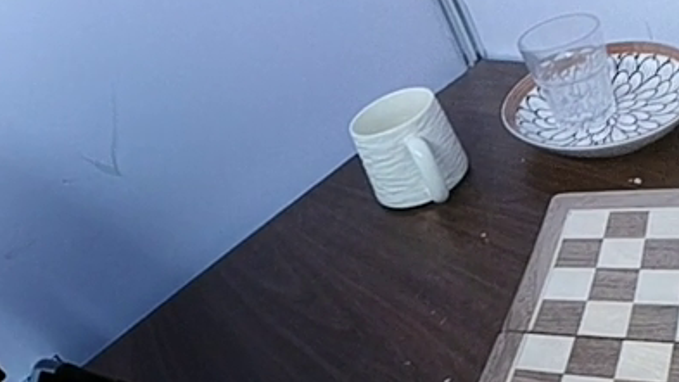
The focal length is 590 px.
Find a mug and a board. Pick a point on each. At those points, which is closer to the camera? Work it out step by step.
Mug: at (410, 149), depth ≈ 49.2 cm
Board: at (652, 322), depth ≈ 28.4 cm
Compare the depths: 28.4 < 49.2
Closer: board
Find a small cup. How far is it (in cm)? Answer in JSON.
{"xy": [564, 50], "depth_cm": 43.5}
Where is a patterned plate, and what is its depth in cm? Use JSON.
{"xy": [655, 76], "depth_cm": 46.6}
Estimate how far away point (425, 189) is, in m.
0.531
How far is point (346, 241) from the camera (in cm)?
57.4
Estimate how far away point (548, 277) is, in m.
0.358
